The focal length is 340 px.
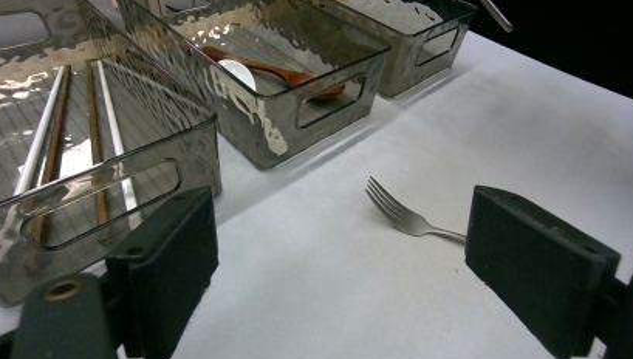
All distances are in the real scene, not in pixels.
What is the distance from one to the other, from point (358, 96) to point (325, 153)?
6.5cm

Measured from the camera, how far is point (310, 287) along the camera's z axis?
226mm

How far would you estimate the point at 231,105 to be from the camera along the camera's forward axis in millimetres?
274

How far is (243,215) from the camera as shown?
0.26 m

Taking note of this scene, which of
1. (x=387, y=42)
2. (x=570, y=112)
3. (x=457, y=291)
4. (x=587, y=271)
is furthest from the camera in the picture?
(x=570, y=112)

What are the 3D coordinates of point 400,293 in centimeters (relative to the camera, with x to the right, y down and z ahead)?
(5.7, 7.8, 23.0)

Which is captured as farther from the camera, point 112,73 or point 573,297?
point 112,73

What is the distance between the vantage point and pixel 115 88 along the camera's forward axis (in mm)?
342

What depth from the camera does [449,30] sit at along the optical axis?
15.23 inches

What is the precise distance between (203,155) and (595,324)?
213 millimetres

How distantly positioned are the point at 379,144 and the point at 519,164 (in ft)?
0.47

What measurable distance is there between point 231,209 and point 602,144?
16.38 inches

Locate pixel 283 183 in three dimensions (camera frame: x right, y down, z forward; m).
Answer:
(-0.028, 0.003, 0.286)

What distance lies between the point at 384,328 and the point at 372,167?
0.14 m

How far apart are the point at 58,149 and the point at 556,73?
0.62 meters

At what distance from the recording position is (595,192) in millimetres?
324

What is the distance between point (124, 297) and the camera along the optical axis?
6.3 centimetres

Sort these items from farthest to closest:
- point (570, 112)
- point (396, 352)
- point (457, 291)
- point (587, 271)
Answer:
point (570, 112)
point (457, 291)
point (396, 352)
point (587, 271)

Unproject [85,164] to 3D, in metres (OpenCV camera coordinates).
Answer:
(-0.187, -0.012, 0.270)

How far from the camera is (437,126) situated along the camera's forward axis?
367mm

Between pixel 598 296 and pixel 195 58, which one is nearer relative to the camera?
pixel 598 296

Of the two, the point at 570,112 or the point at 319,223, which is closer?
the point at 319,223

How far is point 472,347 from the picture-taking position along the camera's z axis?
0.21 meters
